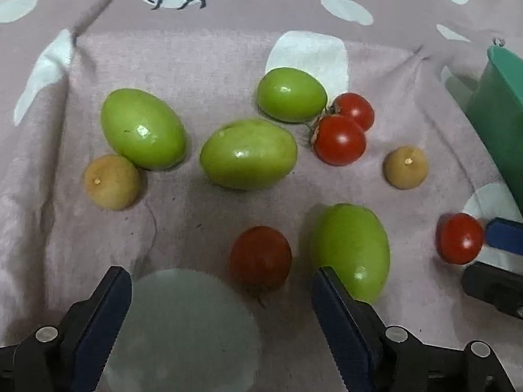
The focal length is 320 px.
Question: Would a person facing the camera see the brown fruits to the left of the green fruit at [351, 248]?
Answer: no

Question: With left and right reversed by mistake, which of the green fruit at [351, 248] or the brown fruits would be picked as 'the one on the left'?
Answer: the green fruit

